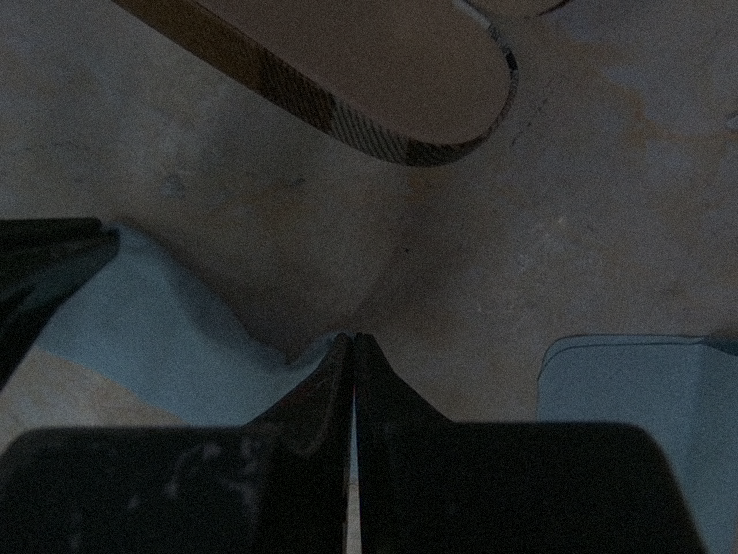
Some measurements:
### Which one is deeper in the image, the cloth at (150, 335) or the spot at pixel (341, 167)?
The cloth at (150, 335)

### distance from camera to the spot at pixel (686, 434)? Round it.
About 15 centimeters

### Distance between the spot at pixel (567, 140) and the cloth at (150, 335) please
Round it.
About 16 centimeters

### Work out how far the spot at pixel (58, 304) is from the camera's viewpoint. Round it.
About 14 centimeters

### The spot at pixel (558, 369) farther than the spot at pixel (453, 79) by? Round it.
About 5 centimeters

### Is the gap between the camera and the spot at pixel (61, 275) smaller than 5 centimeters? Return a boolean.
False

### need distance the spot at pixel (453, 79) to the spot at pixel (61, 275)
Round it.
About 12 centimeters

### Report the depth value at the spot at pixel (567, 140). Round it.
About 13 centimeters

